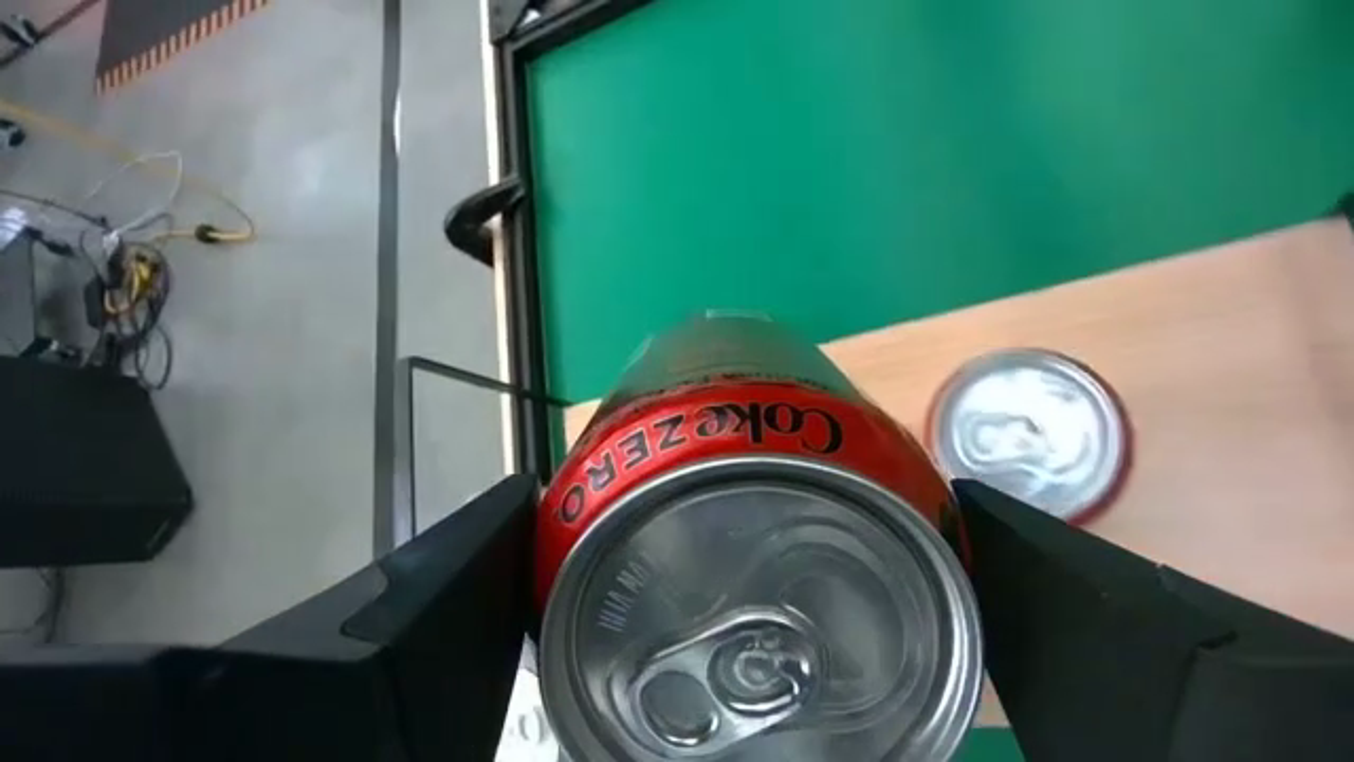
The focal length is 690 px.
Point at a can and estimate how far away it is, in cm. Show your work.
Location: (758, 621)
Opposite edges: (538, 539), (961, 536)
Size in the image = √((961 - 538)² + (539 - 536)²) = 423 px
True size ≈ 5.1 cm
Distance from the camera = focal length · true size / size in the image = 690 · 5.1 / 423 = 8.3 cm
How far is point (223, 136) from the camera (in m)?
2.374
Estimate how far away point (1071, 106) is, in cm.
38.7
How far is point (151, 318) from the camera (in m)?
2.358
